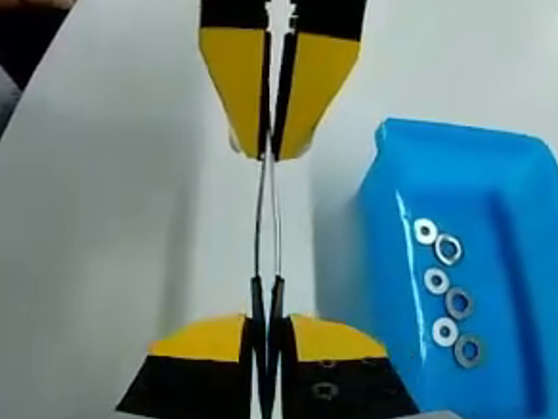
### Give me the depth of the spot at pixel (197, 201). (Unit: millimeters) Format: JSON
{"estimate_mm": 215}

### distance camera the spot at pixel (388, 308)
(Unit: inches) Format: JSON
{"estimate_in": 7.1}

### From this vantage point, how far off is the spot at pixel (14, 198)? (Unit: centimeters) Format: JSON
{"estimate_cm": 19.3}

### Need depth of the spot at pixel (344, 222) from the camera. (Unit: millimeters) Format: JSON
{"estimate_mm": 224}

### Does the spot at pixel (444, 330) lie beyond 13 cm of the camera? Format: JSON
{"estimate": true}

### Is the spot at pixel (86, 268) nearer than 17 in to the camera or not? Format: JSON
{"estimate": true}

